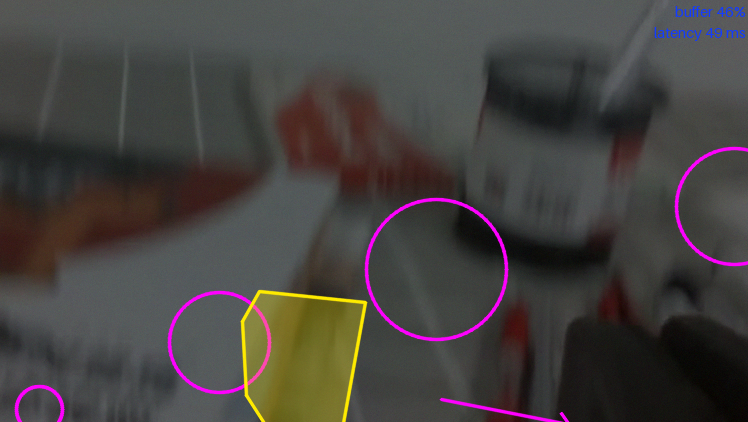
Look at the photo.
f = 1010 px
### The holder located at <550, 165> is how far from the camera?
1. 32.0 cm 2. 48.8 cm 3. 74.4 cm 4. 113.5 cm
2

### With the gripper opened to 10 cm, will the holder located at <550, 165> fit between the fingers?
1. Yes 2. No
1

